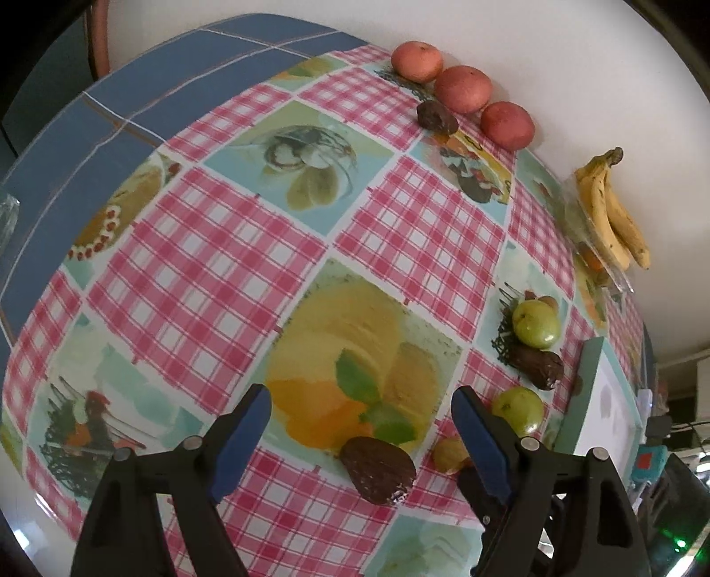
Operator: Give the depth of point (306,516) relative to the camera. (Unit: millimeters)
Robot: Approximately 125 mm.
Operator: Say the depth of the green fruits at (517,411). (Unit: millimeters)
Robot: Around 157 mm.
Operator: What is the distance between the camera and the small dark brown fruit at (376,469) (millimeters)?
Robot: 124 mm, roughly.
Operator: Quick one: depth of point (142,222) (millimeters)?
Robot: I'd estimate 133 mm.
